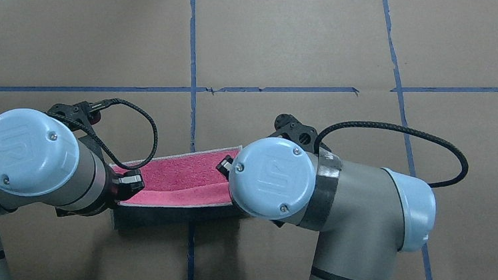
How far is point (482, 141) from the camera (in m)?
0.860
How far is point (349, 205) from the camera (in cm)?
43.4
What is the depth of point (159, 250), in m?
0.789
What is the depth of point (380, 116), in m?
0.886
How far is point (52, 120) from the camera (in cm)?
41.6
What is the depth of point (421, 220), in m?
0.430
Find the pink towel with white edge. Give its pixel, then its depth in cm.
(194, 179), 82.7 cm
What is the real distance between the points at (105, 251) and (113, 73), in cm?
34.1
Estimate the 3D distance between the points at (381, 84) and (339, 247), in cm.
55.2
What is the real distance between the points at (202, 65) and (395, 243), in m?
0.569
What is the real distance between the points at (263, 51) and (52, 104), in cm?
42.4
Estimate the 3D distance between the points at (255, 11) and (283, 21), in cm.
6.1
